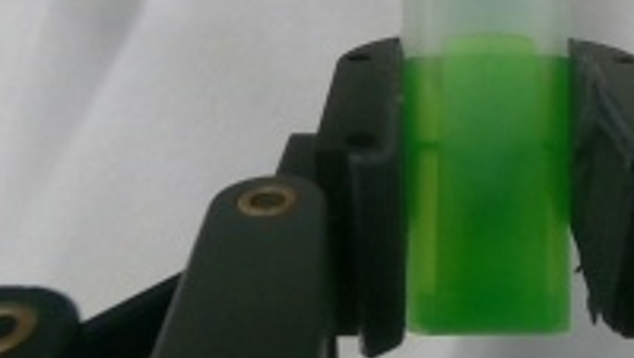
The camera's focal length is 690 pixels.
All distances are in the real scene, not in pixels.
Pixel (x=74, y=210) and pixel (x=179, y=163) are 30 mm apart.
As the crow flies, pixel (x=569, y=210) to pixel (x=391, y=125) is 29 mm.
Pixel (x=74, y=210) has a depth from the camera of 196 mm.
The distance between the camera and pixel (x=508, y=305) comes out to 89 mm.
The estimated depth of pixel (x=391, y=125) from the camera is 84 mm.
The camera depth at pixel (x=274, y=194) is 81 mm.
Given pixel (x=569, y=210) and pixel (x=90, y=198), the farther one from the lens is pixel (x=90, y=198).
